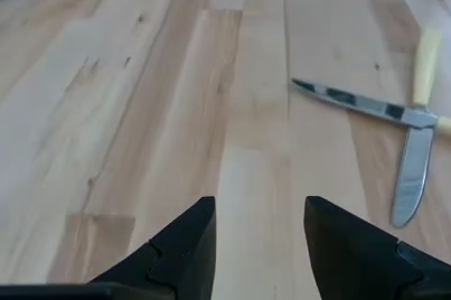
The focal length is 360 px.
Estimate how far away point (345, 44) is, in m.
0.332
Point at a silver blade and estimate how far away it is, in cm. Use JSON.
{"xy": [420, 119], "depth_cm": 25.5}
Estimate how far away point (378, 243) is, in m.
0.074
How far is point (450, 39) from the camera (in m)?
0.338
